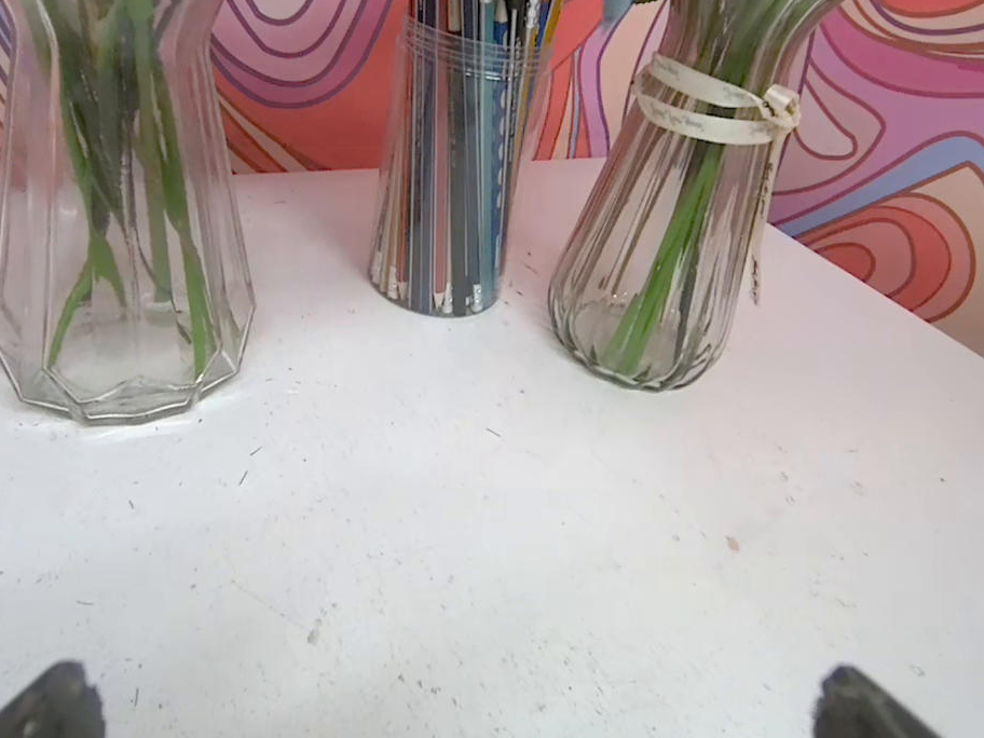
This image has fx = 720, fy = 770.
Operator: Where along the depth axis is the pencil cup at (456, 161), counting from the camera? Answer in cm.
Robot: 38.5
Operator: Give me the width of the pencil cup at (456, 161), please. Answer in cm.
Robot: 7.4
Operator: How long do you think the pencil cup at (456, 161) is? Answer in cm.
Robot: 14.6
